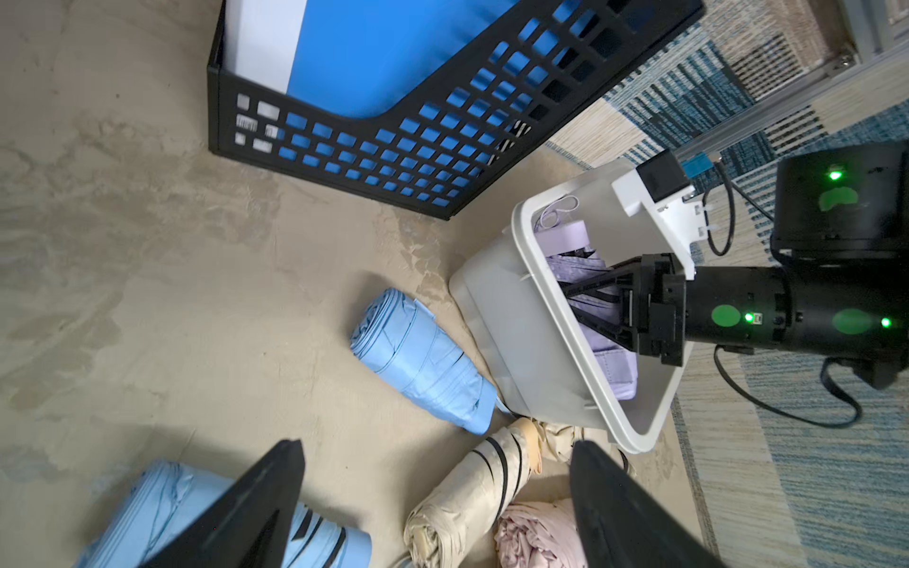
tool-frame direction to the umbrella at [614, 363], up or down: down
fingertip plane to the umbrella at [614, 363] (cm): 16.9
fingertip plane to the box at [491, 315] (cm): 21.5
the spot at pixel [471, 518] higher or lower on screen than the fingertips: lower
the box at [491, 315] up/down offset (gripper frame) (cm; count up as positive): -9.5
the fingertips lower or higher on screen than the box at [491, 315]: lower
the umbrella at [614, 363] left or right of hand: right
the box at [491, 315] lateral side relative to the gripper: right
